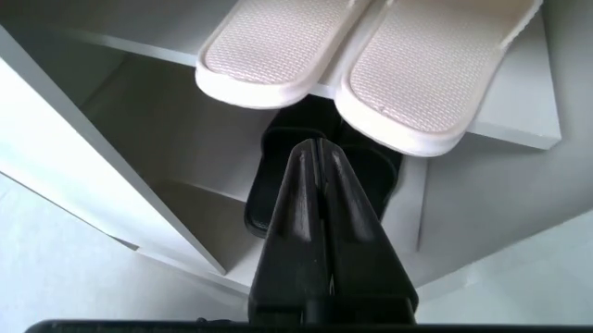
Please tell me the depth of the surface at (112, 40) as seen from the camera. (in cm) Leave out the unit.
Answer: 25.0
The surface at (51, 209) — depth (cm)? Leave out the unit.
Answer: 79.7
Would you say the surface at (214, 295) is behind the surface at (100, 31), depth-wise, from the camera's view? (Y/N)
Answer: Y.
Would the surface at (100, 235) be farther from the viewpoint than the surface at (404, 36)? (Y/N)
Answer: Y.
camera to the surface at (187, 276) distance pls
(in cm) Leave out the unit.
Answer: 67.9
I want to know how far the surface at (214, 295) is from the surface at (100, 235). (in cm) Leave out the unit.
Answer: 34.1
